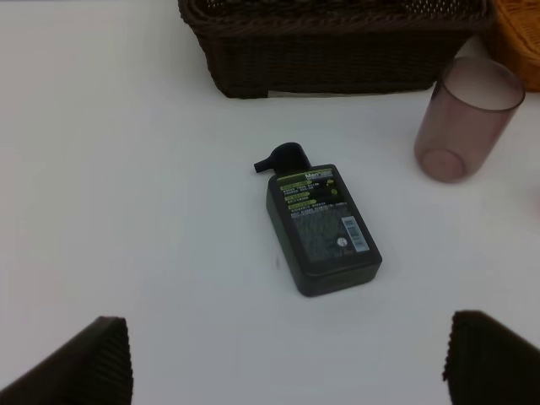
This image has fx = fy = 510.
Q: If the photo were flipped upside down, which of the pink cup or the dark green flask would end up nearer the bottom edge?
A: The pink cup.
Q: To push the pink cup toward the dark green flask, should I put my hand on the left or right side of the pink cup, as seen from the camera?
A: Right.
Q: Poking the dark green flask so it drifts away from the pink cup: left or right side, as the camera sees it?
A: Right.
